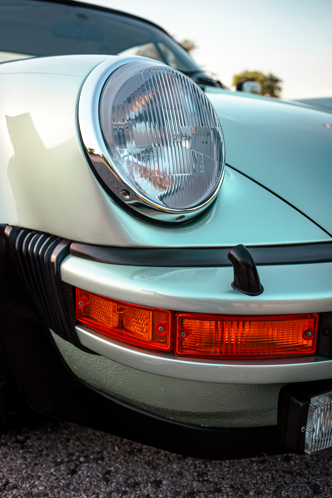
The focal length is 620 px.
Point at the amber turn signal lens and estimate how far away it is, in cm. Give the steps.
Pixel: (245, 334)
Edges: (175, 335), (316, 334)
Size in pixels = √((316 - 175)² + (335 - 334)²) = 141 px
Real size ≈ 16.3 cm
Depth = focal length · real size / size in pixels = 620 · 16.3 / 141 = 71.7 cm
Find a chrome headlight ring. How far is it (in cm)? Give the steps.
Pixel: (179, 144)
Edges: (89, 73), (204, 208)
Size in pixels = √((204 - 89)² + (208 - 73)²) = 177 px
Real size ≈ 21.2 cm
Depth = focal length · real size / size in pixels = 620 · 21.2 / 177 = 74.3 cm
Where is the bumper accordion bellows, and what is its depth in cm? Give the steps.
Pixel: (44, 277)
Edges: (21, 228), (84, 350)
Size in pixels = √((84 - 21)² + (350 - 228)²) = 137 px
Real size ≈ 17.3 cm
Depth = focal length · real size / size in pixels = 620 · 17.3 / 137 = 78.3 cm
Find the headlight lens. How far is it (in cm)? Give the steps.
Pixel: (162, 136)
Edges: (124, 64), (199, 206)
Size in pixels = √((199 - 124)² + (206 - 64)²) = 161 px
Real size ≈ 19.4 cm
Depth = focal length · real size / size in pixels = 620 · 19.4 / 161 = 74.7 cm
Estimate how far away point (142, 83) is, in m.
0.756
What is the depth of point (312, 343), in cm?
72.7
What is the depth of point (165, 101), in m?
0.758
